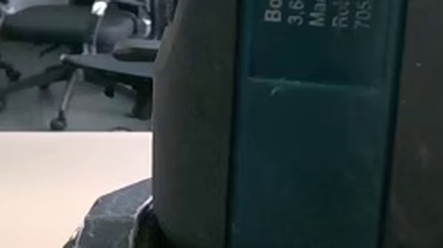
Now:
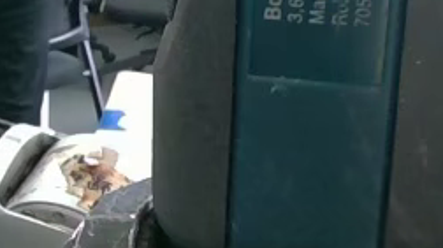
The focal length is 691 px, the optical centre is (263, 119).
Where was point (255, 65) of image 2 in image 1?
moved
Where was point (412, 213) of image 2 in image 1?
on the gripper
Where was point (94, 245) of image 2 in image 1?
on the gripper
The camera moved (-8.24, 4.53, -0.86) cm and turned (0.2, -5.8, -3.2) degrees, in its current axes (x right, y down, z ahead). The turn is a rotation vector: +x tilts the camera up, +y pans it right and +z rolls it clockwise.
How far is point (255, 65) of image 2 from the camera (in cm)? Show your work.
In image 1: it moved, so can't triangulate
Depth: about 6.5 cm
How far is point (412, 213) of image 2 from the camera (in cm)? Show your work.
In image 1: it moves with the camera, so can't triangulate
Depth: about 6.9 cm
